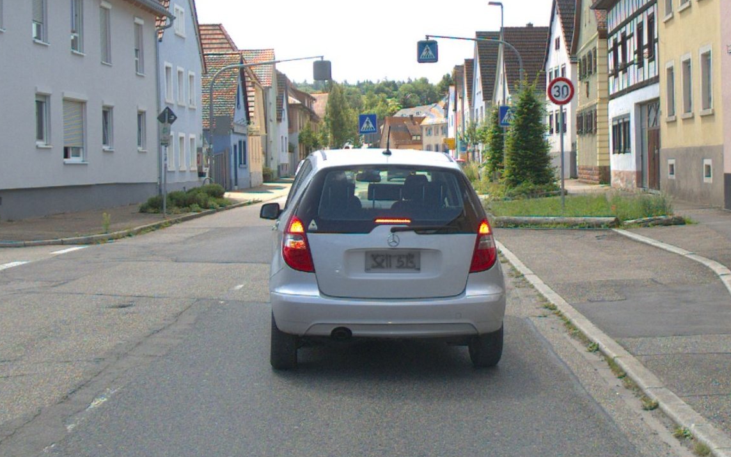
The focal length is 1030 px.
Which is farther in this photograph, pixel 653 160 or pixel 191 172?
pixel 191 172

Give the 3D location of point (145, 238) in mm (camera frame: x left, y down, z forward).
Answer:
(4480, 186, 21182)

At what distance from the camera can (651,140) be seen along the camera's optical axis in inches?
1355

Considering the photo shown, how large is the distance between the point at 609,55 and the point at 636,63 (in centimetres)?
599

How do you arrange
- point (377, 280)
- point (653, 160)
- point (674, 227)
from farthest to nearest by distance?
point (653, 160) → point (674, 227) → point (377, 280)

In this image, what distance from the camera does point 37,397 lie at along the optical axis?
6.79 m

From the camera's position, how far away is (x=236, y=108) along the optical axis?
54.4 m

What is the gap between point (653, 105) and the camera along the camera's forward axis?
33.7 metres

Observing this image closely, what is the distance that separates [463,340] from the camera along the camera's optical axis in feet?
25.5

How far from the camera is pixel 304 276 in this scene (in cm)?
732

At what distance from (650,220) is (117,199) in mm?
18696

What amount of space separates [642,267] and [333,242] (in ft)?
25.0

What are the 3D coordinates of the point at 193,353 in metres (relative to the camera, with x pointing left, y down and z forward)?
(1.36, 0.94, 8.31)

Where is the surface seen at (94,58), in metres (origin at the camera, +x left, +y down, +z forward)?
(8.11, -4.84, 30.87)

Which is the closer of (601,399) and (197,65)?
(601,399)

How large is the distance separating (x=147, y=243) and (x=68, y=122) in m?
10.5

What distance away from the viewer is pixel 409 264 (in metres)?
7.34

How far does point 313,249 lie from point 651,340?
3.09 meters

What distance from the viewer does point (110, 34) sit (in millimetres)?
32549

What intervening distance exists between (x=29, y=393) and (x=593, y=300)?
20.7 feet

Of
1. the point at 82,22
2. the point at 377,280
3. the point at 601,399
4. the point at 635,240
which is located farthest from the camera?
the point at 82,22

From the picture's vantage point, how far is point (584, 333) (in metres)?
9.36

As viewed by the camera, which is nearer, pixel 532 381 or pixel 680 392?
pixel 680 392
